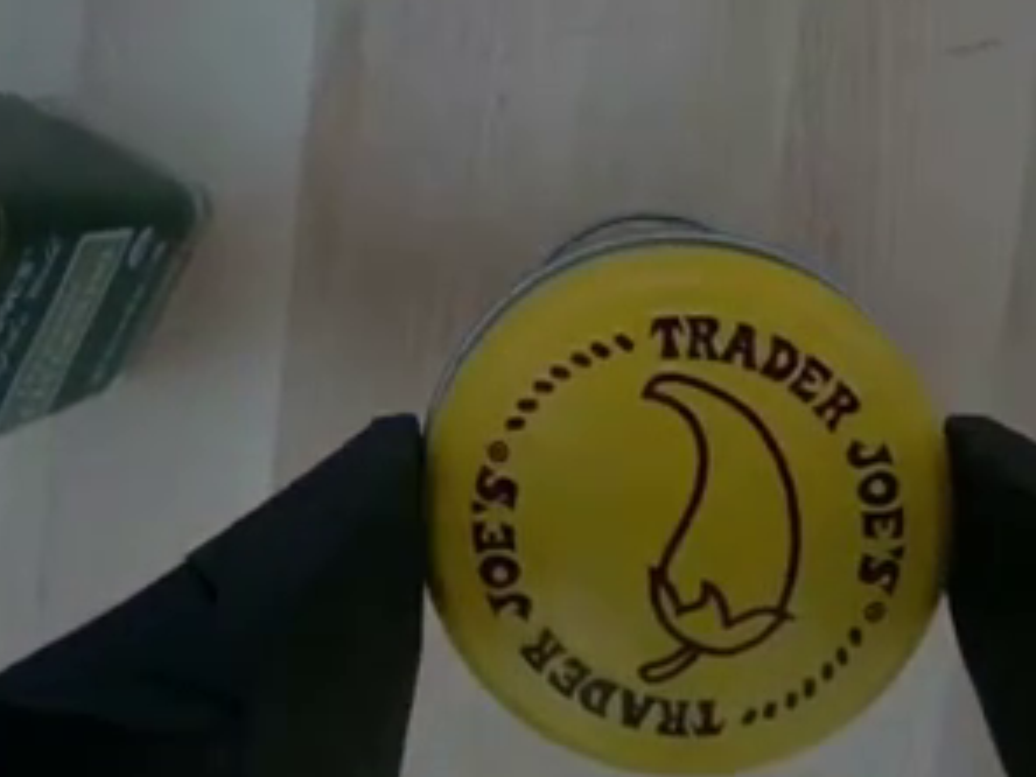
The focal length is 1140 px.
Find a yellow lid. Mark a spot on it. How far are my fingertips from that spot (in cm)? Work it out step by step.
Where the fingertips would meet: pixel (687, 448), depth ≈ 10.9 cm
Yellow lid: pixel (687, 460), depth ≈ 9.8 cm
Ahead = object depth − fingertip depth = 9.8 − 10.9 = -1.1 cm
Right of the fingertips ≈ -0.1 cm
Down from the fingertips ≈ -0.1 cm
Straight-line distance = √(ahead² + right² + down²) = √((-1.1)² + (-0.1)² + (-0.1)²) = 1.1 cm
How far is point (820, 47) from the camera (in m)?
0.201
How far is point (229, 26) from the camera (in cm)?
20.6
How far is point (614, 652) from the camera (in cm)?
10.1
